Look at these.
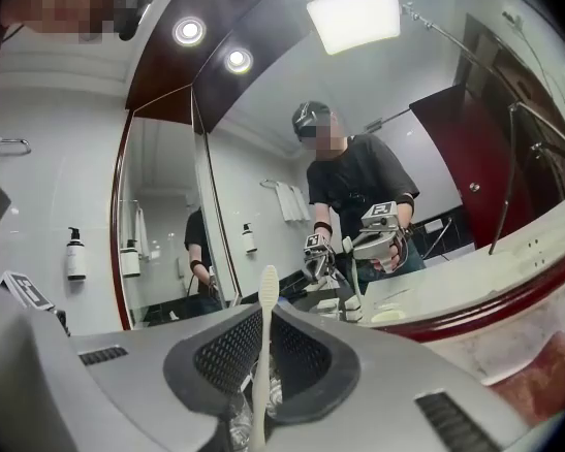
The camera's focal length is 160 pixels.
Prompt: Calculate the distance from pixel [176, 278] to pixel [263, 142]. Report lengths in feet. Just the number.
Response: 5.5

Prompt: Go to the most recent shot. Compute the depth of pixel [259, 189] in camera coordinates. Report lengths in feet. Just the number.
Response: 3.9

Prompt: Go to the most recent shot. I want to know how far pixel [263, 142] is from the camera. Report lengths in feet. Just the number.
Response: 4.8

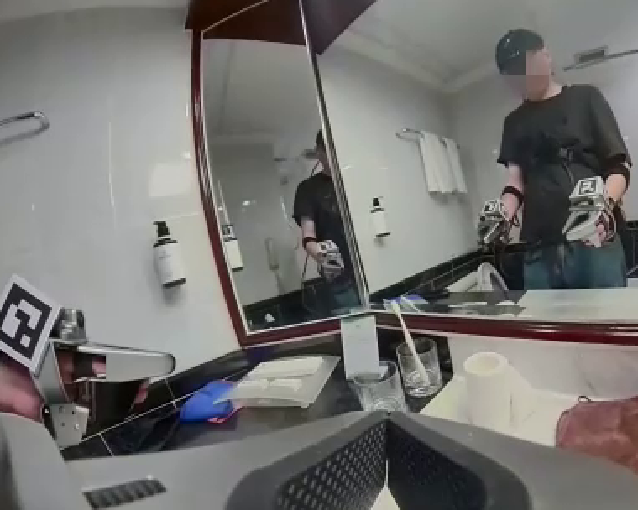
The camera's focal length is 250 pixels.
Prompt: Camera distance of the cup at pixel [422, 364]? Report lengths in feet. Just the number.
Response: 1.3

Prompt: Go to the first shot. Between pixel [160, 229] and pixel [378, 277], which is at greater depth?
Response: pixel [160, 229]

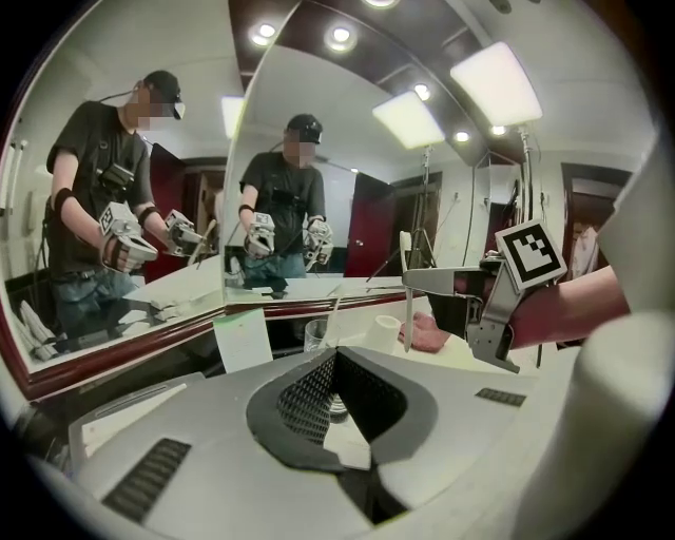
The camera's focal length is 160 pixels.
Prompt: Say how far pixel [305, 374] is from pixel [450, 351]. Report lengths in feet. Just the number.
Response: 1.8

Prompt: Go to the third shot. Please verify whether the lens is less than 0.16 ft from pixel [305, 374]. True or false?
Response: false

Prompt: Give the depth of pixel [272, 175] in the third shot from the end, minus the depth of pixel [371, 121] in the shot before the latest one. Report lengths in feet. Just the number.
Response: 0.8

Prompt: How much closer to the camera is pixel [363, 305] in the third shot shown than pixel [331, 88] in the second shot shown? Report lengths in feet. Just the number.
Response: 2.0

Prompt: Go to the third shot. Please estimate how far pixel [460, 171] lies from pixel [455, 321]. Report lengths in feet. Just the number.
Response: 6.1

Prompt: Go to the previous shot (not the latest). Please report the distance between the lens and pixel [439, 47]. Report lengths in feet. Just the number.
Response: 4.0

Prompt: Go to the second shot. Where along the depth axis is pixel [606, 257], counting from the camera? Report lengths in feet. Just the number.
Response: 1.7

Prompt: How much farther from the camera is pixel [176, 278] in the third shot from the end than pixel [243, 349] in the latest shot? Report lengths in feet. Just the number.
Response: 3.7

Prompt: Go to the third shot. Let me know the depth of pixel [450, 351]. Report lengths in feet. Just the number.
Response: 1.3

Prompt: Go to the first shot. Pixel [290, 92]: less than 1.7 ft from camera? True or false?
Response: false

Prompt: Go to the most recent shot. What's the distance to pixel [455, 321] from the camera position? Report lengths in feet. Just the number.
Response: 0.6

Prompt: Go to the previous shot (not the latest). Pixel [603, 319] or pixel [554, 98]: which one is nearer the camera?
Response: pixel [603, 319]

